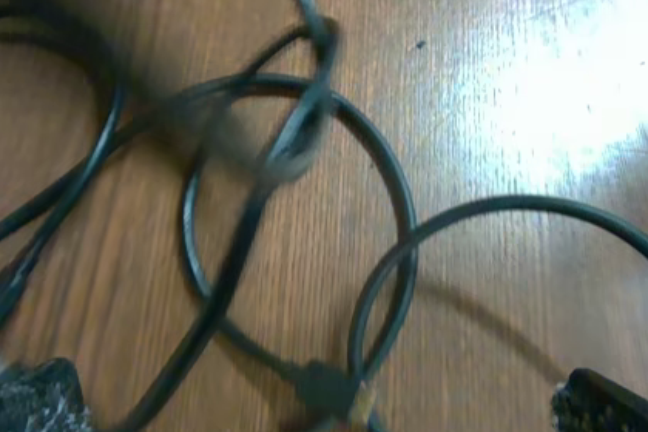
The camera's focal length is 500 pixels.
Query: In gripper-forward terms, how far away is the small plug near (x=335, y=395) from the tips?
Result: Approx. 6.6 centimetres.
